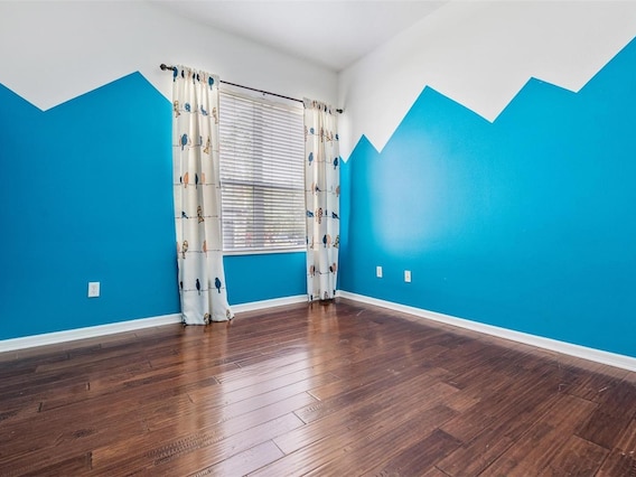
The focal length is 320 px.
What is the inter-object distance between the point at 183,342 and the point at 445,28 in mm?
3372

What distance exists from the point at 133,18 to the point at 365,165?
2.48 m

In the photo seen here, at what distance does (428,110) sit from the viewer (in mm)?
2925

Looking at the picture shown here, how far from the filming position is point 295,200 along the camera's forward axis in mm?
3649

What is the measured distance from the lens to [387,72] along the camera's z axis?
3.34 meters

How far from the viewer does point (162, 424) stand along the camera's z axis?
1.37 meters

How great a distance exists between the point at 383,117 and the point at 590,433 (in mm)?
2992

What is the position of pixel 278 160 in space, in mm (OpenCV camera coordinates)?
(-433, -855, 3521)

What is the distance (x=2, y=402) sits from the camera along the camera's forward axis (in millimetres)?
1552

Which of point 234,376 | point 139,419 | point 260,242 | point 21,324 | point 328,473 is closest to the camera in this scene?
point 328,473

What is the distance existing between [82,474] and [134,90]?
268 cm

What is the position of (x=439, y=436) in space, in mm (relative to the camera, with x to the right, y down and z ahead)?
(486, 788, 1268)

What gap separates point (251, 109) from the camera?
332 cm

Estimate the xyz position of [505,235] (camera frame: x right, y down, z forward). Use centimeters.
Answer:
(142, -2, 240)

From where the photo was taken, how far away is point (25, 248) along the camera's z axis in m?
2.29

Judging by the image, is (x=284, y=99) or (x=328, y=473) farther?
(x=284, y=99)

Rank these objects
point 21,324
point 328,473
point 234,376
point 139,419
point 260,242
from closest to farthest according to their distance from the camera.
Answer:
point 328,473, point 139,419, point 234,376, point 21,324, point 260,242

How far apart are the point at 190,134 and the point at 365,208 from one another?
76.0 inches

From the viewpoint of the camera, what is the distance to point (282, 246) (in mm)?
3537

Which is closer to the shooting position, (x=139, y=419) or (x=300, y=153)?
(x=139, y=419)

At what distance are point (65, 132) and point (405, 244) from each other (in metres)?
2.99

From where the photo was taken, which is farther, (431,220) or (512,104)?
(431,220)

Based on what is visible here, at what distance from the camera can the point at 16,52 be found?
2.26 meters
